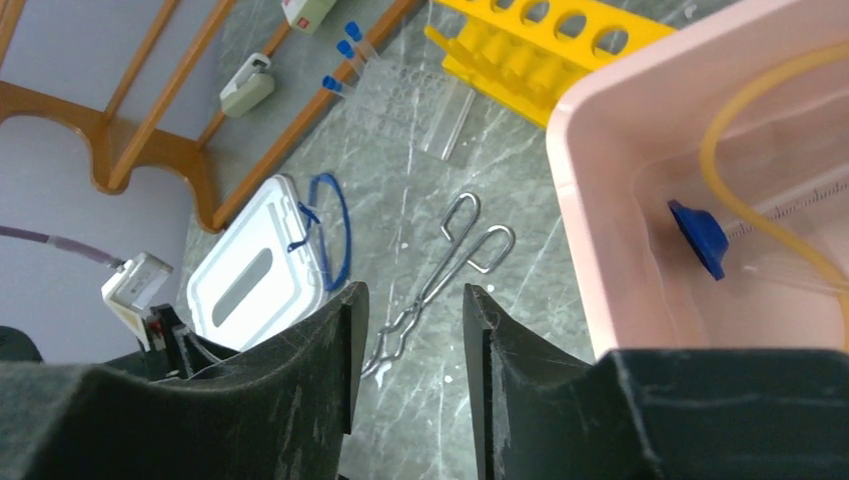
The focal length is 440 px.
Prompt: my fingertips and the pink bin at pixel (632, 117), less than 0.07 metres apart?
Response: No.

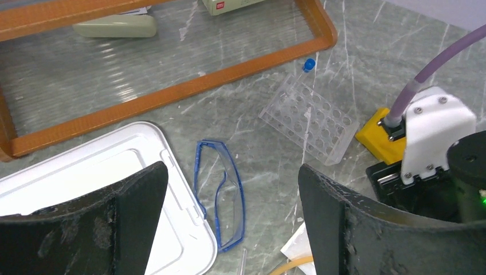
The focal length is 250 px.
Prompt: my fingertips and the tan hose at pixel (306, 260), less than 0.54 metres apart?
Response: Yes.

